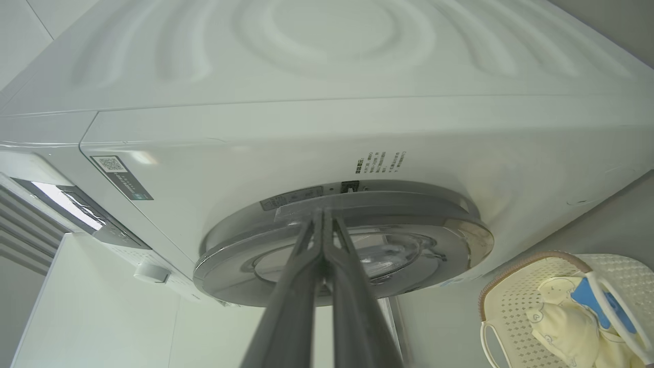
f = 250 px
Q: Camera-to-spot at pixel <494, 306> range, in m? Reply in plain English.
A: The spot at pixel <494, 306> sits 0.538 m from the camera.
Q: How far away does the spot at pixel <109, 141> sit from the point where this was shot, in m? Reply in plain English.
A: Measured from the camera, the spot at pixel <109, 141> is 0.167 m away.
Q: Which is farther away in this picture, the spot at pixel <530, 213> or the spot at pixel <524, 180>? Reply in plain English.
A: From the camera's viewpoint, the farther of the spot at pixel <530, 213> and the spot at pixel <524, 180> is the spot at pixel <530, 213>.
Q: Find the depth of the spot at pixel <293, 75>. [m] Reply in plain English.
A: From the lens, the spot at pixel <293, 75> is about 0.213 m away.
Q: What is the depth value of the spot at pixel <181, 83>, in m? Reply in plain English.
A: The camera sees the spot at pixel <181, 83> at a depth of 0.200 m.
Q: How far is the spot at pixel <66, 115> from where the picture was taken, in m? Reply in plain English.
A: As far as I can tell, the spot at pixel <66, 115> is 0.175 m from the camera.
